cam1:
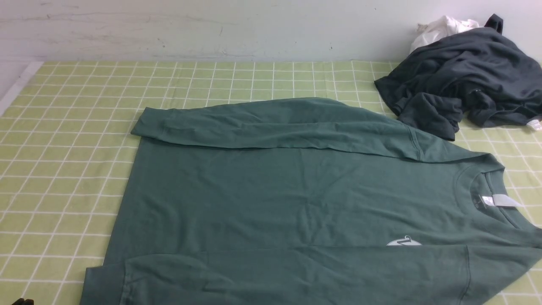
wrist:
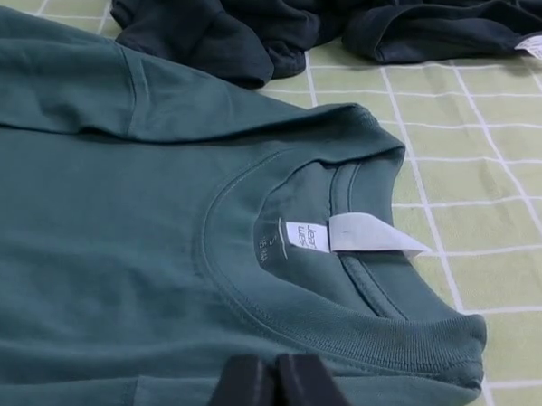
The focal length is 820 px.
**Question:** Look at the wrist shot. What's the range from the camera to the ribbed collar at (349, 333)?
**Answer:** 13 in.

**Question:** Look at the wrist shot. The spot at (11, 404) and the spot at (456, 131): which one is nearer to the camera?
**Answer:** The spot at (11, 404).

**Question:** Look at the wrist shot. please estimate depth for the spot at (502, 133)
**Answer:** 18 in.

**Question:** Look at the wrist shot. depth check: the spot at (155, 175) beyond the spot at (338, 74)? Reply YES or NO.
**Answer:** NO.

